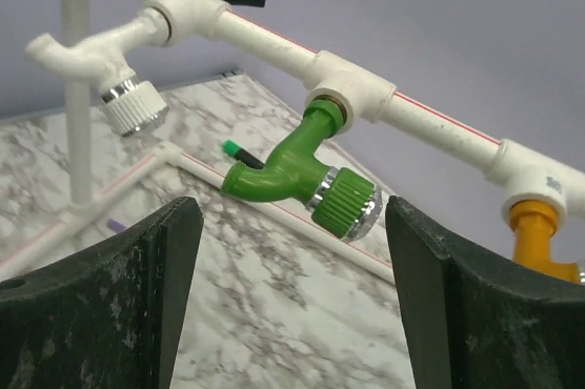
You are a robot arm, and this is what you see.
If you sort the green faucet seen at 342,201 and the orange-yellow faucet seen at 533,218 by negative x ascending, which is at index 0, the orange-yellow faucet seen at 533,218 or the green faucet seen at 342,201?
the orange-yellow faucet
Suppose the image were accidentally flipped left-to-right. On which side of centre would the orange-yellow faucet seen at 533,218 then be, left or right?
left
